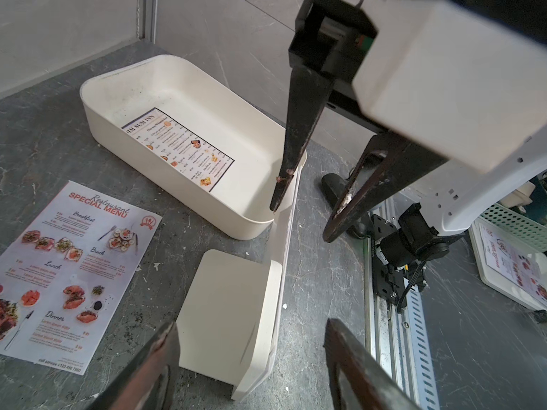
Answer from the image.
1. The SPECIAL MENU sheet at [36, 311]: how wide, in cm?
14 centimeters.
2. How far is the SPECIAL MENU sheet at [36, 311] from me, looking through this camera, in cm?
26 centimeters.
